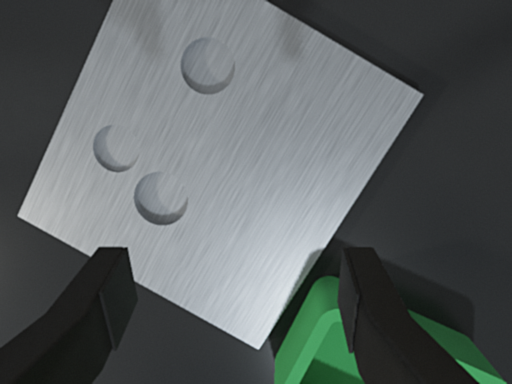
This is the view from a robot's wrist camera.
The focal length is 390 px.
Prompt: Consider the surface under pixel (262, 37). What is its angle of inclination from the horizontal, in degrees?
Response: About 0 deg

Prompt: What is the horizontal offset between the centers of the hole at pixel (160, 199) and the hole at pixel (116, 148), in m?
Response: About 0.04 metres

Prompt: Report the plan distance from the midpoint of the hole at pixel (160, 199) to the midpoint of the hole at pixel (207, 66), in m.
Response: About 0.08 metres

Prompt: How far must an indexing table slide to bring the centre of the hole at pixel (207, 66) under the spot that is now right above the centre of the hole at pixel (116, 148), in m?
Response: About 0.07 metres

